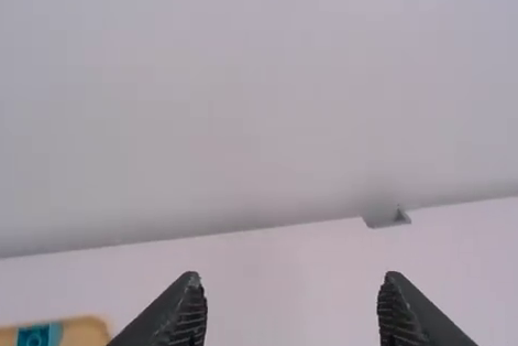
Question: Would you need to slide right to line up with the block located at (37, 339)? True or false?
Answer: False.

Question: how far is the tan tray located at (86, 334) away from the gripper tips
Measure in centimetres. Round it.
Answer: 44 centimeters.

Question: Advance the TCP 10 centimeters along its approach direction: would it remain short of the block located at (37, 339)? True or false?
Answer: True.

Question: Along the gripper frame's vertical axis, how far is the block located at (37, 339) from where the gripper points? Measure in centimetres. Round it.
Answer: 29 centimeters down.

